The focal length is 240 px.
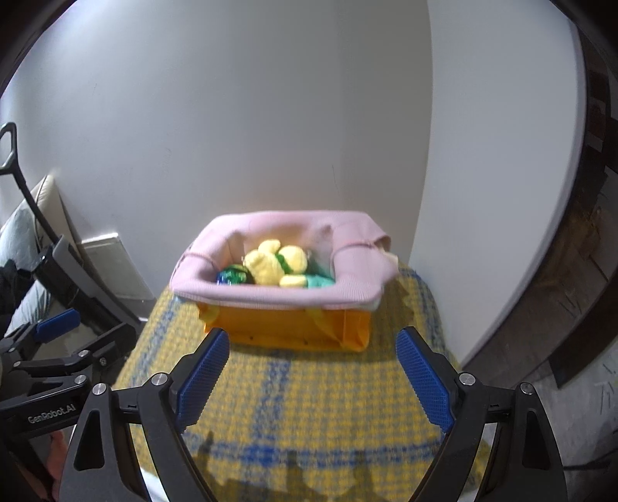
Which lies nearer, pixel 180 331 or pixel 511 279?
pixel 511 279

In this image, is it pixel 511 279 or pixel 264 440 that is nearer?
pixel 511 279

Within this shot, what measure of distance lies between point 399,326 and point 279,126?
1.465ft

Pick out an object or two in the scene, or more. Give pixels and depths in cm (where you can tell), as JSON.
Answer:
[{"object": "yellow plush", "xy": [274, 265], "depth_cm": 37.6}, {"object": "teal toy", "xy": [319, 283]}, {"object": "green-and-blue ball", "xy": [232, 276], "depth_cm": 34.2}]

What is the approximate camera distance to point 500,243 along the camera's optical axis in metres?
0.240

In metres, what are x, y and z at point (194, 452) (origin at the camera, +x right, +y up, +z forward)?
(-0.168, -0.276, 0.235)

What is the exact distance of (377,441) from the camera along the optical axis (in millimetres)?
248

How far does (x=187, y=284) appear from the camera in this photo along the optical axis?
30.1 centimetres

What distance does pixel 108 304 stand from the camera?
1.809ft

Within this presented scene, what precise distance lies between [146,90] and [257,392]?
60.2cm

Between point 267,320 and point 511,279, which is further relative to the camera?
point 267,320

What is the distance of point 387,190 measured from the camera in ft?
1.663

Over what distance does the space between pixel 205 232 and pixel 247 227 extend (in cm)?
7.7

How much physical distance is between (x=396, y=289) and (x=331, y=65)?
46.6 centimetres

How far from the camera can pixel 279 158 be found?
46.6 centimetres

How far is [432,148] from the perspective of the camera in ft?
1.339

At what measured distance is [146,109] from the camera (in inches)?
12.72

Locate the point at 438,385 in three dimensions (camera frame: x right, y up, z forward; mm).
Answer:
(46, -43, 67)
